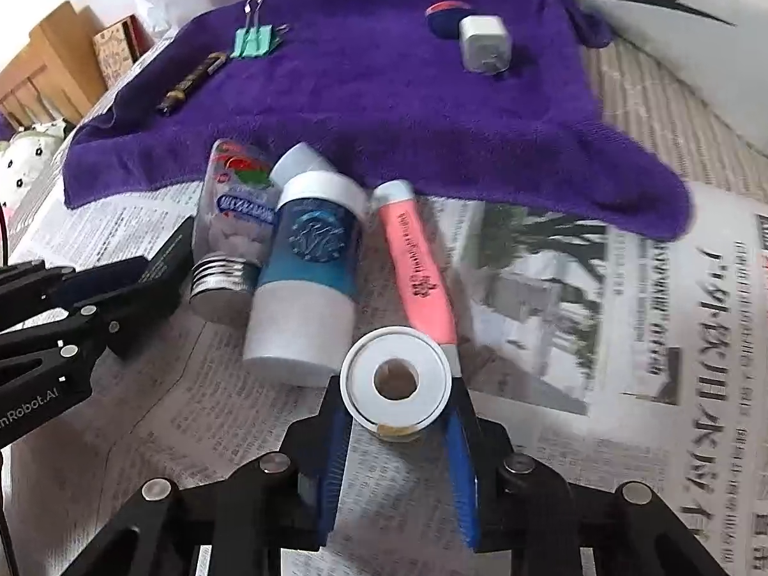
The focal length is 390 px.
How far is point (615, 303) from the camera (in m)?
0.135
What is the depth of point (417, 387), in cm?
10.7
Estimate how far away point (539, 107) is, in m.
0.183
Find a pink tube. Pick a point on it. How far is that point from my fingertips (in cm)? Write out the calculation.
Where the fingertips would meet: at (400, 397), depth ~ 12.9 cm
Pink tube: at (419, 282), depth ~ 14.1 cm
Forward = object depth - fingertip depth = 14.1 - 12.9 = 1.2 cm
Right of the fingertips ~ 0.7 cm
Down from the fingertips ~ -3.9 cm
Straight-line distance = sqrt(forward**2 + right**2 + down**2) = sqrt(1.2**2 + 0.7**2 + (-3.9)**2) = 4.1 cm
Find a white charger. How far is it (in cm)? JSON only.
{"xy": [486, 43], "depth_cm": 19.0}
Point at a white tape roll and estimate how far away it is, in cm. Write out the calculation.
Position in the image: (394, 380)
Opposite edges: (356, 420), (434, 342)
Size in pixels = sqrt((434 - 356)**2 + (420 - 342)**2) = 110 px
Actual size ~ 3.0 cm
Distance = focal length * actual size / size in pixels = 390 * 3.0 / 110 = 10.6 cm
